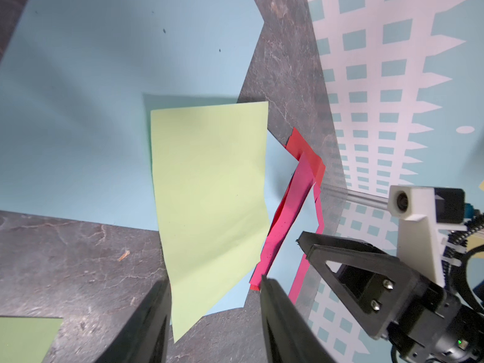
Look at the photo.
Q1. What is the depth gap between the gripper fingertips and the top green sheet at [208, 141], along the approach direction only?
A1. 11.3 cm

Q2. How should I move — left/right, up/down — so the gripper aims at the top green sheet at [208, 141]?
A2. 0.3 cm left; 3.2 cm up

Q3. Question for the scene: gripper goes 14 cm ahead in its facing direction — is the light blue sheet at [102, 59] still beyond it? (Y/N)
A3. N

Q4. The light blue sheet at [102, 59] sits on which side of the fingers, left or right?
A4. Left

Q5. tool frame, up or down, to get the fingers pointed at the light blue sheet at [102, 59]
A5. Up

